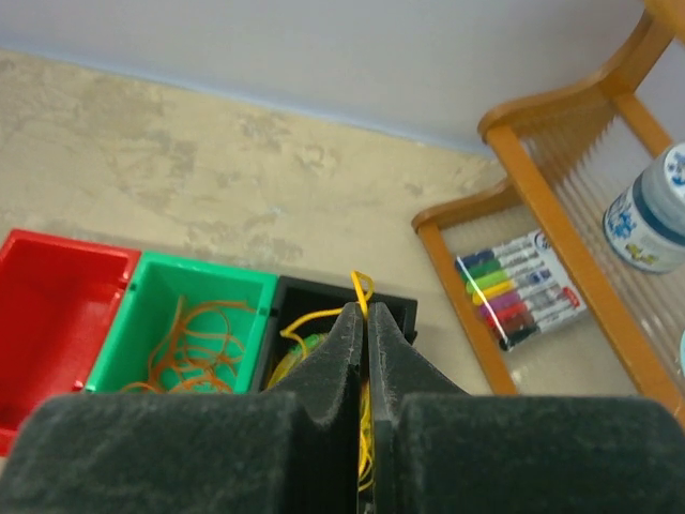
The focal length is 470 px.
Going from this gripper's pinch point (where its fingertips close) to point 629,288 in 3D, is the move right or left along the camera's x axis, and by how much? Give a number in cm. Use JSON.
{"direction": "right", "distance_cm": 19.5}

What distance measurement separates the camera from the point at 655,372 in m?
0.281

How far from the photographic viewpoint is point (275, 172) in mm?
547

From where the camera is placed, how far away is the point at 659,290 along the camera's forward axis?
1.028ft

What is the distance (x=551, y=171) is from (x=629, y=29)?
0.152 metres

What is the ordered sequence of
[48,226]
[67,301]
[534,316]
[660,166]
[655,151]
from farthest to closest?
[48,226]
[67,301]
[534,316]
[655,151]
[660,166]

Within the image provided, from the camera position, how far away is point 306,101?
22.63 inches

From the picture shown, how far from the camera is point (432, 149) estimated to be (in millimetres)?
565

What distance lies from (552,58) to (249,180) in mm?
341

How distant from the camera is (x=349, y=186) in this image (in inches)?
21.22

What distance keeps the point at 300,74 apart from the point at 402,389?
1.707 feet

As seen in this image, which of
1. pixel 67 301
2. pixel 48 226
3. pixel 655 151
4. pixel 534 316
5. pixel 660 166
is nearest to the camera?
pixel 660 166

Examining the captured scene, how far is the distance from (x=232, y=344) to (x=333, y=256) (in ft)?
0.446

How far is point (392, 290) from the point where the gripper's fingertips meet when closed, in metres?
0.334

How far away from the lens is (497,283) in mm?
446

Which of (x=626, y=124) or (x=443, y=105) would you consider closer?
(x=626, y=124)

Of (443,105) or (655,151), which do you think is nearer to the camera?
(655,151)

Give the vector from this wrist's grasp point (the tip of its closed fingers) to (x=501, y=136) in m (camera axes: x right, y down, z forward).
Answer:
(0.120, -0.114, 0.218)

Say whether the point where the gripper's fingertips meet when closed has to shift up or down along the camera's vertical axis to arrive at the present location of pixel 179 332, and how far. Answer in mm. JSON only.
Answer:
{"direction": "down", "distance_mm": 54}

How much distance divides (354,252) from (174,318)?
19.0 centimetres

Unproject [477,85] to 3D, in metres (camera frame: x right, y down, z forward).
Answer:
(0.143, -0.181, 0.482)

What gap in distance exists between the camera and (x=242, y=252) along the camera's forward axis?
19.72 inches

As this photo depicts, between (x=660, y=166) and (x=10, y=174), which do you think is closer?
(x=660, y=166)

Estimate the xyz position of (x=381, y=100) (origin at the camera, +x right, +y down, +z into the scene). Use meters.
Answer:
(0.046, -0.182, 0.540)

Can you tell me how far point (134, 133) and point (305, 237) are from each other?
0.833 ft

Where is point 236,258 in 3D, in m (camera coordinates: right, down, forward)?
(-0.111, 0.002, 0.497)

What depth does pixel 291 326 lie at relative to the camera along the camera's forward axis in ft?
1.315
